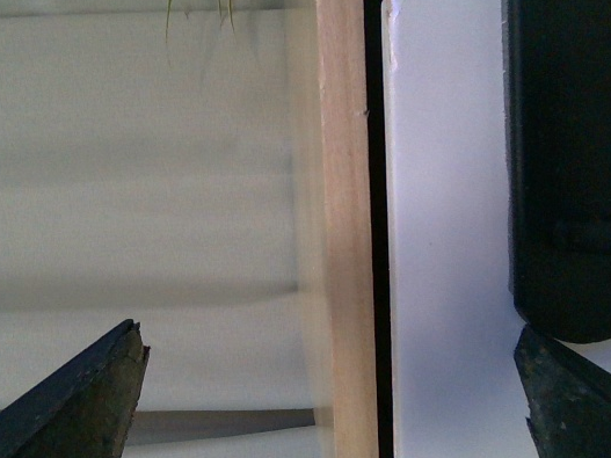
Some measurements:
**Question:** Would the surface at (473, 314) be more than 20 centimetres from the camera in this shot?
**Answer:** no

